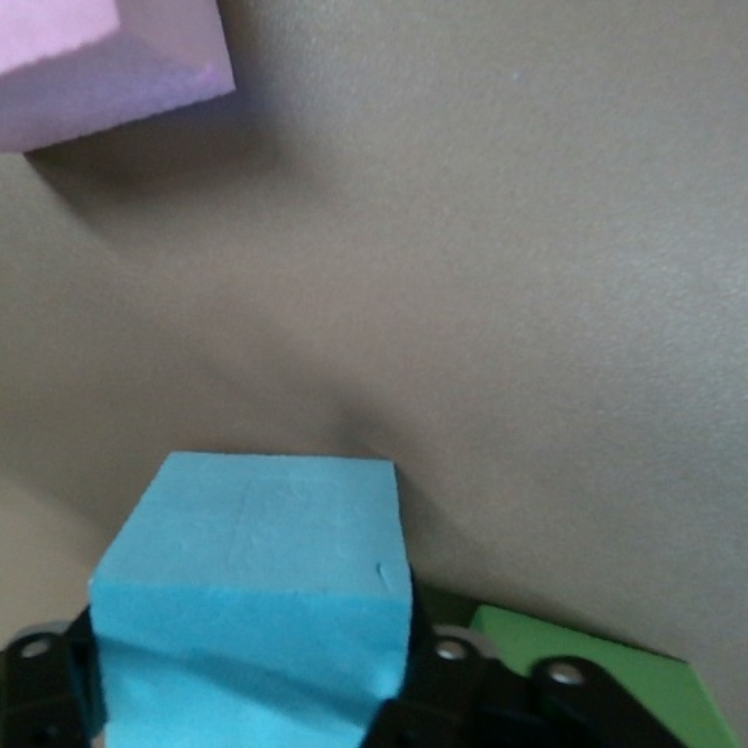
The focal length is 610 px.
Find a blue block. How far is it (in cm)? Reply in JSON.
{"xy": [253, 583], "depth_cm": 11.5}
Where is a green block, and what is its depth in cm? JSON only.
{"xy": [667, 686], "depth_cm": 15.7}
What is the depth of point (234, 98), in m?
0.142
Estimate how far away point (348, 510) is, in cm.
14.0
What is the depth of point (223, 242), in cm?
15.3
